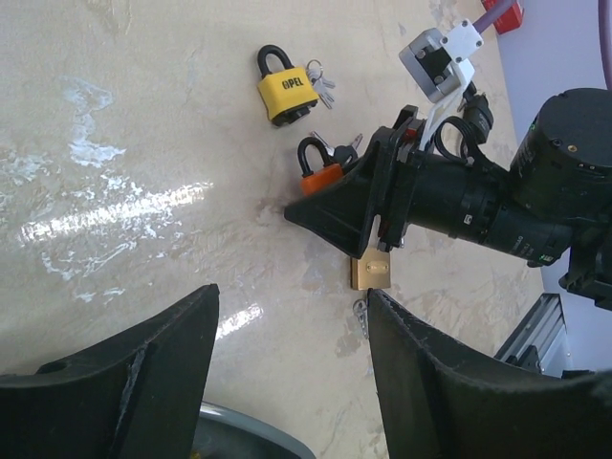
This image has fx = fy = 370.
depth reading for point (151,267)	266 mm.
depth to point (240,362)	308 mm.
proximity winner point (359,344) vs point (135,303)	Point (135,303).
